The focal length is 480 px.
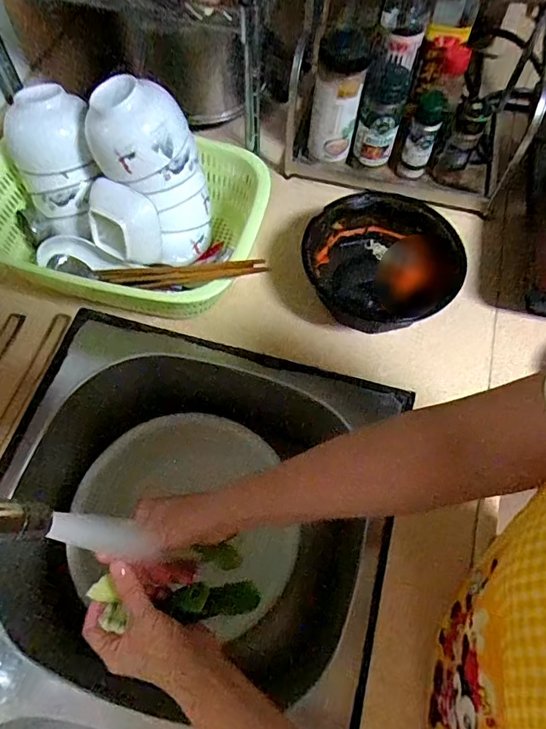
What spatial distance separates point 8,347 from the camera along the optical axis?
1.936 feet

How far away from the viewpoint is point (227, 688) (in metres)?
0.337

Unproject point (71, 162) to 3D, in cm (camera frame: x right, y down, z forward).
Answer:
(-24.3, -24.2, 57.9)

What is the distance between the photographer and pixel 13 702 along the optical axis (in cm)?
42.0

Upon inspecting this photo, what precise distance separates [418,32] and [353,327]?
1.340ft

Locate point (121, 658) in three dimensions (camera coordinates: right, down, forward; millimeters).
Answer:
(-122, 237, 371)

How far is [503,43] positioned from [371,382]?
0.623m

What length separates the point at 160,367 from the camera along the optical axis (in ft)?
1.991

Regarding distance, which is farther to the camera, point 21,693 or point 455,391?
point 455,391

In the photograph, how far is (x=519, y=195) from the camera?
0.680 meters

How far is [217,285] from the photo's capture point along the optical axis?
0.510 metres

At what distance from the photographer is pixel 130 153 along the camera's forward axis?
0.523m

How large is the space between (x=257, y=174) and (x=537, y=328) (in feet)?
1.344

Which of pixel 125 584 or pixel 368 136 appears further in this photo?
pixel 368 136

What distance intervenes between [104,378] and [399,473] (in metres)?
0.398

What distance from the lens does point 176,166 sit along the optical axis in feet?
1.831

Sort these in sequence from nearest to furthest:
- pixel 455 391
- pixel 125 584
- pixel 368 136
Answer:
pixel 125 584 < pixel 455 391 < pixel 368 136

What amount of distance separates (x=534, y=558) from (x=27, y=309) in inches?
24.08

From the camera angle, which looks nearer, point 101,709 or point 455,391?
point 101,709

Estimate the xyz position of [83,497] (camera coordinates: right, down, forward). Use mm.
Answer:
(-266, 188, 656)

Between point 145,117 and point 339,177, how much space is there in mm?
312

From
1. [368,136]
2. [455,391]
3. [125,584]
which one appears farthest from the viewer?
[368,136]

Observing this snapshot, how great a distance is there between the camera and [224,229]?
671mm
